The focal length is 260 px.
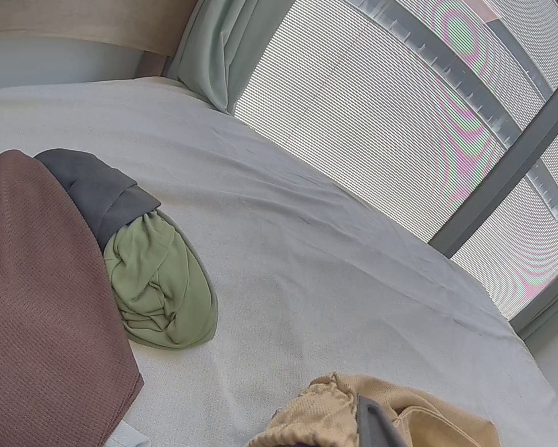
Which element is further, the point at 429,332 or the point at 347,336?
the point at 429,332

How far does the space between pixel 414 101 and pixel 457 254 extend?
874 millimetres

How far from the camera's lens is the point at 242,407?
19.0cm

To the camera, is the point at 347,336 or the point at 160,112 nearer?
the point at 347,336

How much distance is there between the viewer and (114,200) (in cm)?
25.4

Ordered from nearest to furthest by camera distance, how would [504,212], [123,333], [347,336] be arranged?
1. [123,333]
2. [347,336]
3. [504,212]

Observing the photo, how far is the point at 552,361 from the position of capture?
981 mm

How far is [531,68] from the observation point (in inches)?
34.89

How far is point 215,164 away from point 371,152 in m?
0.87

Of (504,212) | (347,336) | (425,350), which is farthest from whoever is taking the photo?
(504,212)

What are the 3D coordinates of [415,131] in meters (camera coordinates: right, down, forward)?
(0.629, -0.466, 1.131)

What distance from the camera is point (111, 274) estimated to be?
0.21 m

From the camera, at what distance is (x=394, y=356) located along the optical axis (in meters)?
0.33

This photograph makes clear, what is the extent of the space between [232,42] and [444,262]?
1312 mm

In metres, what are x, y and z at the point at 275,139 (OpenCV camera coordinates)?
(-0.025, -0.377, 1.188)

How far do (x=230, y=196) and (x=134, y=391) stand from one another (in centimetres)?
34.8

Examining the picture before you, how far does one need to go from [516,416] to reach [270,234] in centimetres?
64.7

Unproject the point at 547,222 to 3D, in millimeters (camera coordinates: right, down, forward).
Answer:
(1640, -74, 1099)

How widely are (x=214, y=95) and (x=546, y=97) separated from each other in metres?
1.71

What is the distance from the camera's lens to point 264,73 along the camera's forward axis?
1.07 m

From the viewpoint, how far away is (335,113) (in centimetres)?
112.9

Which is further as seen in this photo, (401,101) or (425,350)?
(401,101)

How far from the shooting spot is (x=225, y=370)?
215 mm
